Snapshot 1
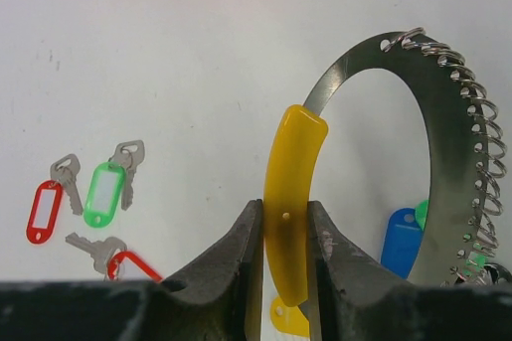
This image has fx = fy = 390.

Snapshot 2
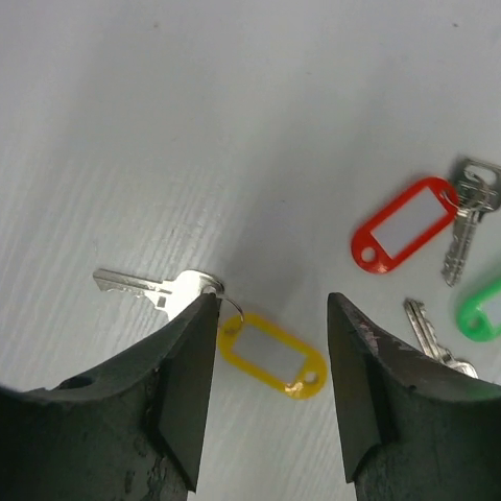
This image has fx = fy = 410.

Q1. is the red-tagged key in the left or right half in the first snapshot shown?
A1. left

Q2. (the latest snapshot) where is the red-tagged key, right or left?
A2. right

